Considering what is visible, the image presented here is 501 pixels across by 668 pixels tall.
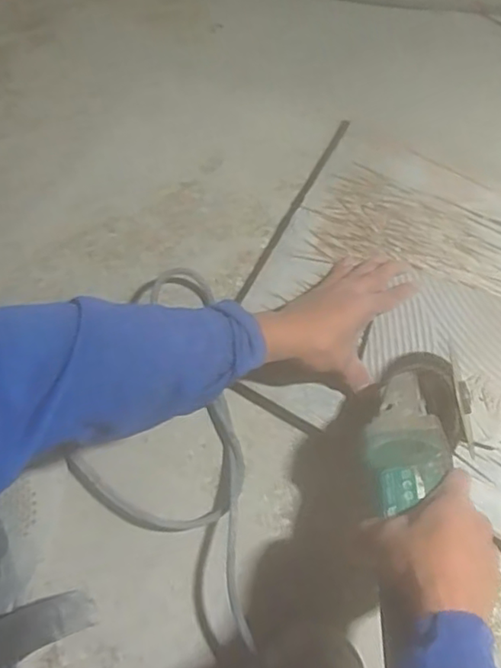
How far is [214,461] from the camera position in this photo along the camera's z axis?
24.23 inches

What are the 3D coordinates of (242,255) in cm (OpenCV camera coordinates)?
(-0.7, -8.9, 66.0)

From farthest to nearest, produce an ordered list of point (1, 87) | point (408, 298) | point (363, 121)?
point (1, 87) > point (363, 121) > point (408, 298)

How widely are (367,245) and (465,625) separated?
0.383m

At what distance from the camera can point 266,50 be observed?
717 mm

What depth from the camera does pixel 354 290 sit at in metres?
0.561

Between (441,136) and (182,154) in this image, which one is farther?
(182,154)

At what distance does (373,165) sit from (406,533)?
1.294 feet

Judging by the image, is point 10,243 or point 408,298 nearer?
point 408,298

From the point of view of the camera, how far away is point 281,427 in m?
0.615

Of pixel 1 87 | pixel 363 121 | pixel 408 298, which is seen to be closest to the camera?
pixel 408 298

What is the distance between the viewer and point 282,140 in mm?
683

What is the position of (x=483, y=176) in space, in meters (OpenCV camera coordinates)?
(0.260, -0.176, 0.614)

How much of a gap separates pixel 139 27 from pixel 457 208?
0.473 m

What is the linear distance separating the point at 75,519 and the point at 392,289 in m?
0.384

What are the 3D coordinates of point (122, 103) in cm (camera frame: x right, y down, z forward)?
(-15.7, -29.1, 74.1)

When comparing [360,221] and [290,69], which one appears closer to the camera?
[360,221]

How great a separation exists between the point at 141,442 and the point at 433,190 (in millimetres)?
407

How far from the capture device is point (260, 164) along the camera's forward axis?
0.680 meters

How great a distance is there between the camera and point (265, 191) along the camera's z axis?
0.671 meters

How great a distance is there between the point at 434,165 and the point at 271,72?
0.794ft

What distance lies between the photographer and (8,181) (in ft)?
2.381

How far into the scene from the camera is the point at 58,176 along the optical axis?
72.2cm
